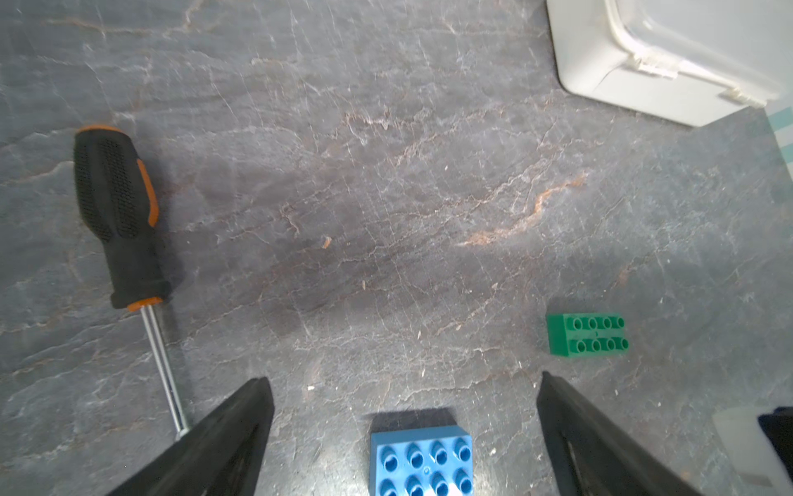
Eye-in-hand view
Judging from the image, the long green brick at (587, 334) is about 6.8 cm long.
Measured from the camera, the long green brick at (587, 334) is 22.6 cm away.
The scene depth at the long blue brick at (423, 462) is 16.5 cm.
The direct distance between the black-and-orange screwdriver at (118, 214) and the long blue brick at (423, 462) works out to 21.1 cm.
